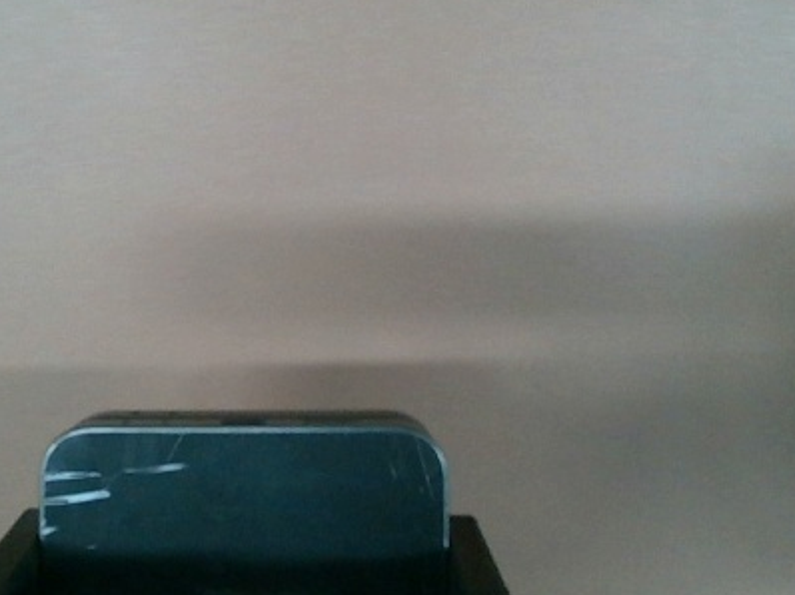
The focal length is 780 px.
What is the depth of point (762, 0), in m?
0.225
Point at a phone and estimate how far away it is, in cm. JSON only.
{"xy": [246, 564], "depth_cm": 13.3}
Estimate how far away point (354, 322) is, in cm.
23.4
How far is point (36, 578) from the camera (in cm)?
13.7
